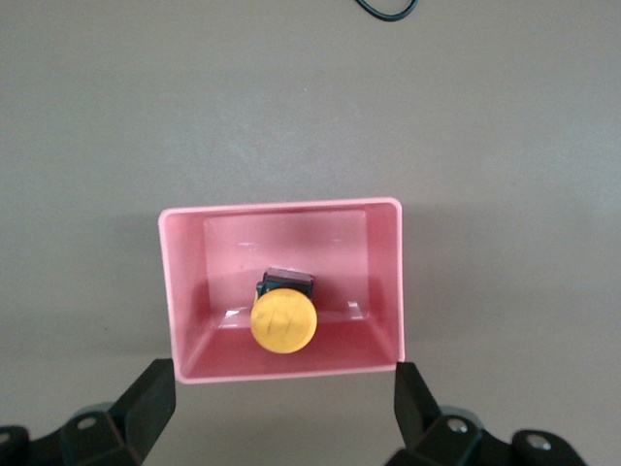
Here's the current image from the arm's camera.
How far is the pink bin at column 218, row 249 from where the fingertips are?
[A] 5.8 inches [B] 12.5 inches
A
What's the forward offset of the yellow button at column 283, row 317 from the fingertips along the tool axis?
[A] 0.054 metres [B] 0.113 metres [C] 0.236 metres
A
